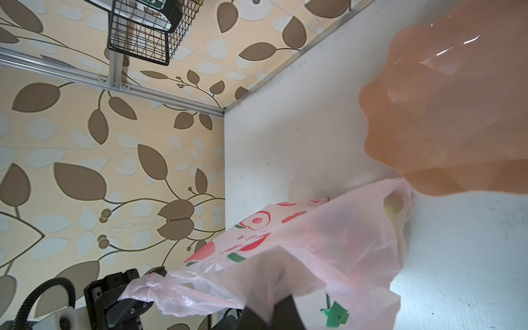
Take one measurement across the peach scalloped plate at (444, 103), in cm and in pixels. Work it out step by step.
Real size ~ 23.5 cm
Edges: (443, 18), (443, 195)
Size in pixels = 195 - 18 = 177 px
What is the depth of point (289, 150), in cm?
55.3
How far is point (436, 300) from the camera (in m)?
0.287
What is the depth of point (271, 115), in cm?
62.9
